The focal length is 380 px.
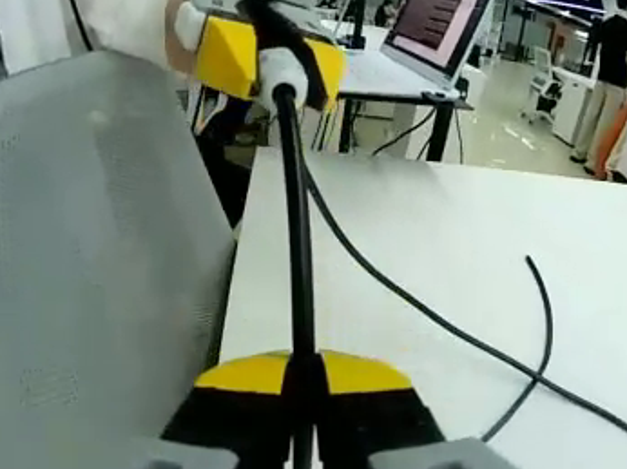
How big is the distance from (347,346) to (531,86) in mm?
4716

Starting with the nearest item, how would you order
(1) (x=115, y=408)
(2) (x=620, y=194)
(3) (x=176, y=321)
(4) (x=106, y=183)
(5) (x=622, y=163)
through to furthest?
(1) (x=115, y=408) < (4) (x=106, y=183) < (3) (x=176, y=321) < (2) (x=620, y=194) < (5) (x=622, y=163)

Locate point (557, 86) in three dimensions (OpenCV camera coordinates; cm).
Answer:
(275.7, -156.3, 339.3)

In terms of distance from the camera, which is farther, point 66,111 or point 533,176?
point 533,176

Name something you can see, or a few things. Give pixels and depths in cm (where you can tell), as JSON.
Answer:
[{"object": "gland", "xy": [278, 76], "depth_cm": 15.8}, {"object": "cable", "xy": [296, 238]}]

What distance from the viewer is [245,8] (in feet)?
0.634

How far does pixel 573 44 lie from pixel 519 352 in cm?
582.9

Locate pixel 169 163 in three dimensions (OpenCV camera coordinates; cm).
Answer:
(-13.6, -6.4, 33.6)

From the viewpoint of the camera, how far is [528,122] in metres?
3.804

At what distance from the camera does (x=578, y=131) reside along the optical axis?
3.030 meters

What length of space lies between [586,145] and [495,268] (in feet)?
11.117

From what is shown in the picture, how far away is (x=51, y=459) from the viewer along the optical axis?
0.156m

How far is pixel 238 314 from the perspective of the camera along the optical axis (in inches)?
13.71

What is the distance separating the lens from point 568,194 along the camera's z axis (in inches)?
25.59

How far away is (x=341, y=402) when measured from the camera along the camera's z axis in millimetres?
82

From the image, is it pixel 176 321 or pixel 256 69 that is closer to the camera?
pixel 256 69

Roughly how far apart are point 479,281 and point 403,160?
12.85 inches

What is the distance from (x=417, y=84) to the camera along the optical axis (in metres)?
0.576
